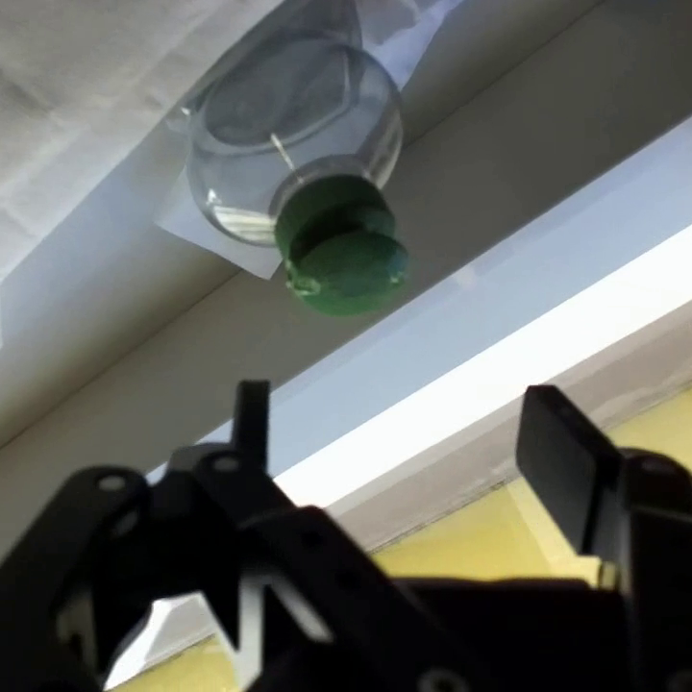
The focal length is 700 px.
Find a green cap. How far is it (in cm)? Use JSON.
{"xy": [344, 256], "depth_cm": 17.3}
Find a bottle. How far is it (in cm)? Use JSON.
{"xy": [297, 121], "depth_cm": 19.1}
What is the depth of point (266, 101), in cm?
19.6
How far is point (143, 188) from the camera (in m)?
0.41
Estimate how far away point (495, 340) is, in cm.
46.8
